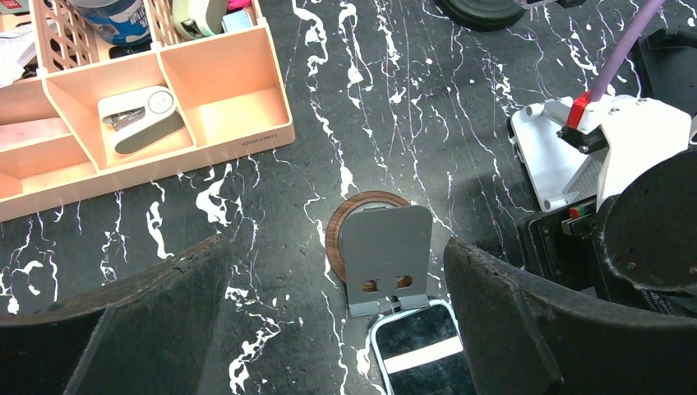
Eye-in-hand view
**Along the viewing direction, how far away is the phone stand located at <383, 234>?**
265 mm.

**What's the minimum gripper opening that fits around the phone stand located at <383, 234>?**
68 mm, roughly.

